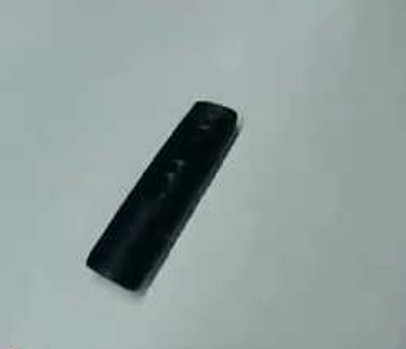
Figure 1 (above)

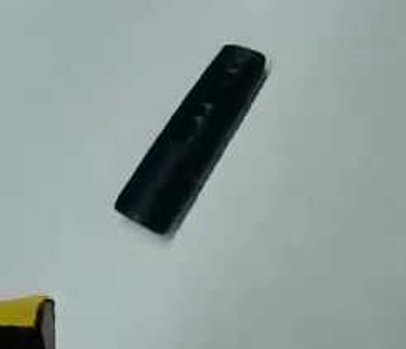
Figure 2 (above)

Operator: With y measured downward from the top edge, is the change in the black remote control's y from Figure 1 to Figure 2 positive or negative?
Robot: Negative
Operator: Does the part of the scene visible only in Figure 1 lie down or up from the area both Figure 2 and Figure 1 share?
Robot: Up
